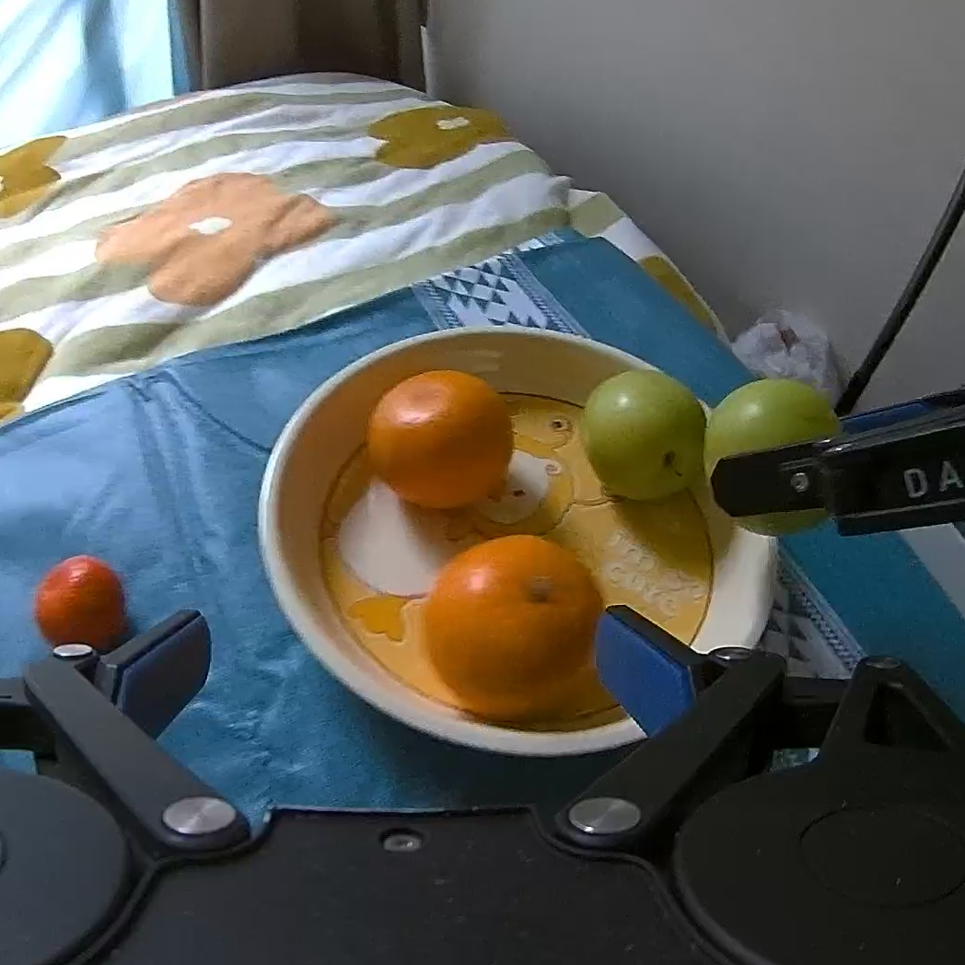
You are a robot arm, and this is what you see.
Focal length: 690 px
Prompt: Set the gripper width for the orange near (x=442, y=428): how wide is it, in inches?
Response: Approx. 2.2 in

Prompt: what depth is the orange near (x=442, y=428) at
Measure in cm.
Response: Approx. 25.9 cm

